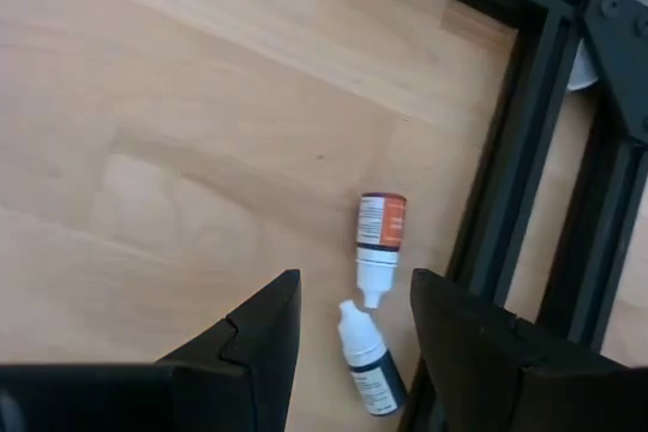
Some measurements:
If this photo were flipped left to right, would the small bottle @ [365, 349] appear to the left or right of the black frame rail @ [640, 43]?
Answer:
right
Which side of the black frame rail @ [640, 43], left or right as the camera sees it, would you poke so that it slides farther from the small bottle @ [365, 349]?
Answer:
left
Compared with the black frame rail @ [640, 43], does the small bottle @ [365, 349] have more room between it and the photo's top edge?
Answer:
yes
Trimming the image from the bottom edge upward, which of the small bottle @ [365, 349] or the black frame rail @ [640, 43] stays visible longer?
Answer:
the black frame rail
